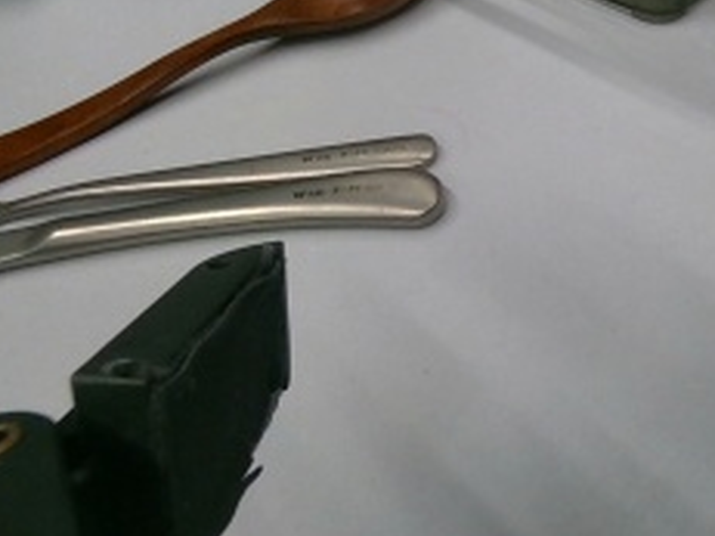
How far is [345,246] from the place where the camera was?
7.01 inches

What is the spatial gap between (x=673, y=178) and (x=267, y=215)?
108 mm

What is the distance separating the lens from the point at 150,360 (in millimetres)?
69

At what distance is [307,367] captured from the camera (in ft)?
0.522

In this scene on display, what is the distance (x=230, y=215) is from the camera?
0.189 m

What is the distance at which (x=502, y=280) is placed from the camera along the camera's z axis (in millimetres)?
159

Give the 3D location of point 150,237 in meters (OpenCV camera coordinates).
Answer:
(-0.055, -0.009, 0.194)

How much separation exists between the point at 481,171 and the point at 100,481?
0.440 ft

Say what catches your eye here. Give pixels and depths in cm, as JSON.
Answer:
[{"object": "brown wooden spoon", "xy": [221, 35], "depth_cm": 23.2}, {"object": "steel fork", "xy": [280, 165], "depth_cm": 19.8}]

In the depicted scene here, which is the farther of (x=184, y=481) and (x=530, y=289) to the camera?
(x=530, y=289)

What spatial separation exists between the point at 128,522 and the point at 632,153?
15.0 centimetres

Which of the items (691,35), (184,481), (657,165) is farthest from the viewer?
(691,35)

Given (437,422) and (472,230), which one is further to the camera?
(472,230)

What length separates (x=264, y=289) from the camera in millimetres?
88

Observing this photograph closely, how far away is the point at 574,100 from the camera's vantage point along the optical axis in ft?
0.622

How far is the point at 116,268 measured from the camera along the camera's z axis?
0.194 metres

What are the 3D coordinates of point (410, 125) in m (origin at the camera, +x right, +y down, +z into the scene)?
(0.016, -0.043, 0.200)
